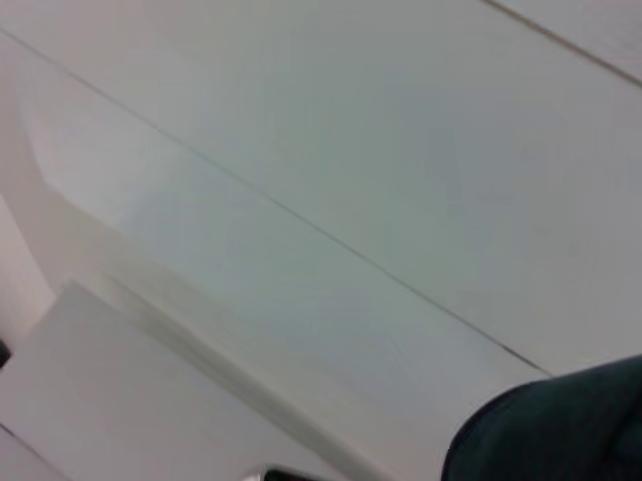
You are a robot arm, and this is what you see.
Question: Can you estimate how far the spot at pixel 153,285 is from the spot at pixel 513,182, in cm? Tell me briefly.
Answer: Roughly 87.8 cm in a straight line.

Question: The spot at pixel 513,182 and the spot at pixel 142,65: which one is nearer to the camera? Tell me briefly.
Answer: The spot at pixel 513,182, by the look of it.

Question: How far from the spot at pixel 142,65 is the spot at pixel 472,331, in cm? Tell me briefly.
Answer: Estimated: 49.3 cm.

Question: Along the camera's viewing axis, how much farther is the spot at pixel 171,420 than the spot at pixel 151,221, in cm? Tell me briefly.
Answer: About 33.6 cm.

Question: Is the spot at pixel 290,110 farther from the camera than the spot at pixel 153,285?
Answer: no

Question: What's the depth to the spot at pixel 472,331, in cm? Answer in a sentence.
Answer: I'd say 72.4 cm.

